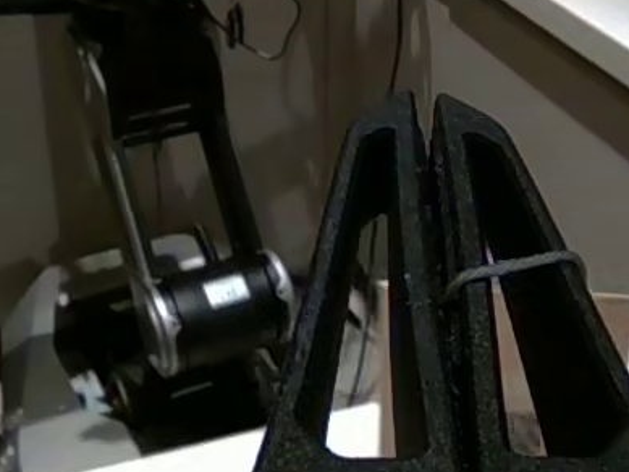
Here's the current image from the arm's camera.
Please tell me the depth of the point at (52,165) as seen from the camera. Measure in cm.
173.4 centimeters
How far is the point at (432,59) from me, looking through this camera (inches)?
58.6 inches
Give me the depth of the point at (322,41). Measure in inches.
71.0 inches
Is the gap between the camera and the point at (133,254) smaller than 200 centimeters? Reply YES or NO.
YES
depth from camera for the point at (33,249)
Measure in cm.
178.9 centimeters
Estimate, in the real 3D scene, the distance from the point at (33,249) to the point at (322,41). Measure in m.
0.607 meters
